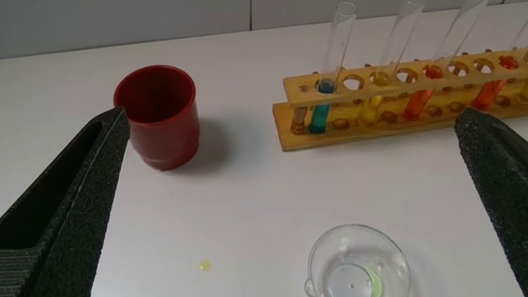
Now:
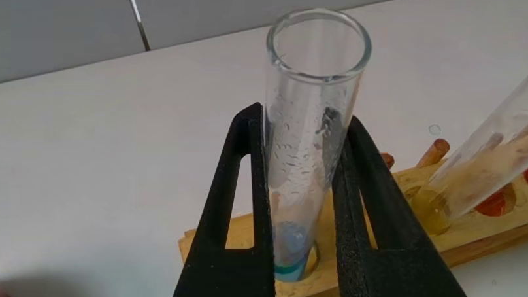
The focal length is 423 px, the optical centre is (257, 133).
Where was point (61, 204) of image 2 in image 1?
[207, 86]
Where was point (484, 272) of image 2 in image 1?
[422, 134]
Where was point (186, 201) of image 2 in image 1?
[271, 90]
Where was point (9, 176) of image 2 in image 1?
hidden
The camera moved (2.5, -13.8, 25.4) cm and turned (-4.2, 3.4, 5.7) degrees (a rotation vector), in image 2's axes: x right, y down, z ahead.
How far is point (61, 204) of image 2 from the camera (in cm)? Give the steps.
In image 1: (207, 86)
Lens distortion: small
Corrected for the turn = (207, 86) rotated by (4.2, -3.4, -5.7) degrees = (175, 60)
Parallax in y = 60 - 204 = -144 px
Pixels from centre = 60 - 133 = -73 px
Depth = (focal length * move down - pixels from centre * move ahead) / parallax = (423 * (-13.8) - (-73) * 25.4) / (-144) = (-5837.4 - (-1854.2)) / (-144) = -3983.2 / (-144) = 27.7 cm
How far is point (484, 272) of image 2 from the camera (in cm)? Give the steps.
In image 1: (422, 134)
Lens distortion: small
Corrected for the turn = (422, 134) rotated by (4.2, -3.4, -5.7) degrees = (392, 88)
Parallax in y = 88 - 272 = -184 px
Pixels from centre = 88 - 133 = -45 px
Depth = (focal length * move down - pixels from centre * move ahead) / parallax = (423 * (-13.8) - (-45) * 25.4) / (-184) = (-5837.4 - (-1143)) / (-184) = -4694.4 / (-184) = 25.5 cm
